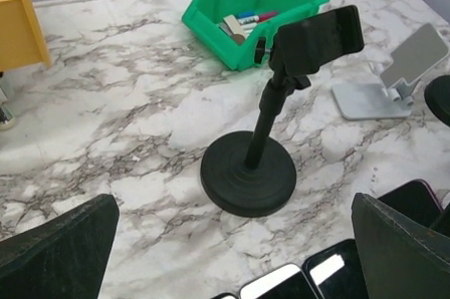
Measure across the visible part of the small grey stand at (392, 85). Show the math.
Real size ≈ 15.1 cm
Endpoints: (346, 117), (447, 48)
Size in the image = √((447 − 346)² + (117 − 48)²) = 122 px
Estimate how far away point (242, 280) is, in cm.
39.2
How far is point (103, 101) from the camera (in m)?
0.49
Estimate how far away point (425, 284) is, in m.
0.09
